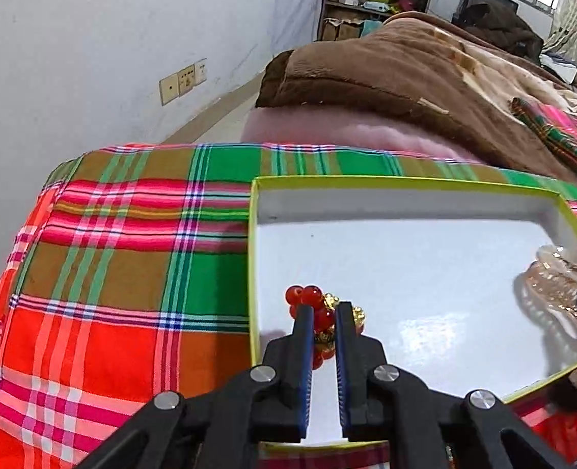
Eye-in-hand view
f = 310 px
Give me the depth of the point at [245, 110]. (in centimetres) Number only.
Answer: 132.3
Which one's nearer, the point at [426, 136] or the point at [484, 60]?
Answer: point at [426, 136]
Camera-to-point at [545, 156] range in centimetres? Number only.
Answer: 42.2
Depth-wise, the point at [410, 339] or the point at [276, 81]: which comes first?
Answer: point at [410, 339]
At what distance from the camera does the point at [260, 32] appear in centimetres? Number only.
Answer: 125.4
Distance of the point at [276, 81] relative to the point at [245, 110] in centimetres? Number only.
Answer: 103.7
